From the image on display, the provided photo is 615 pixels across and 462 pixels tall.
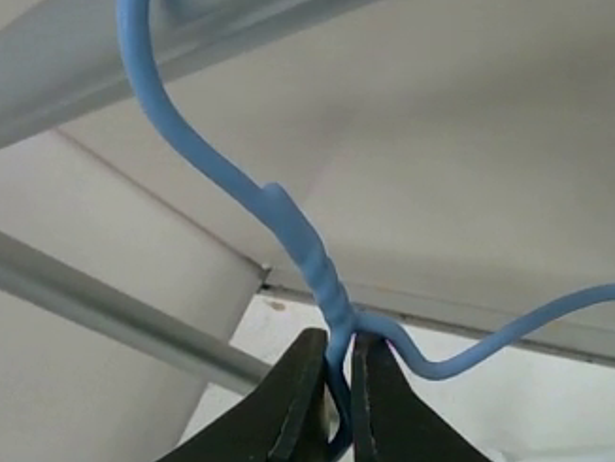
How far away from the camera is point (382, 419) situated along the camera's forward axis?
94 millimetres

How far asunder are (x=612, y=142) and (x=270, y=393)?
11.56 inches

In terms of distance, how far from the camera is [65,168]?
0.857 m

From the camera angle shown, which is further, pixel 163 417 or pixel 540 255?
pixel 163 417

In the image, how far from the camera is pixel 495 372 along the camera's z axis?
62.0 cm

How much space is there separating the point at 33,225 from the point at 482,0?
65.5 cm

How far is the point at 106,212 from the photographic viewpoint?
889mm

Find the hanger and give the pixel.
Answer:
(295, 247)

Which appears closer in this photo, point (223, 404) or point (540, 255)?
point (540, 255)

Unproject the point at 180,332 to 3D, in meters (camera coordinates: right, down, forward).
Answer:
(-0.061, 0.050, 0.367)

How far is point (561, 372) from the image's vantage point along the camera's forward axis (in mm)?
576

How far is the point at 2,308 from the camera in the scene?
82.6 centimetres

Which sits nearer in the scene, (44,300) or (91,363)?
(44,300)

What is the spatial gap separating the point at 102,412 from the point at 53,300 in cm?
62.1

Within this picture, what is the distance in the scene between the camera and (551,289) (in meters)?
0.565

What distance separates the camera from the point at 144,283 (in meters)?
0.924

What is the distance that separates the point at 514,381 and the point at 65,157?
0.548 m

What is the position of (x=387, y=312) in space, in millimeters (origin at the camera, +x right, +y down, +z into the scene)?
(82, 83, 753)
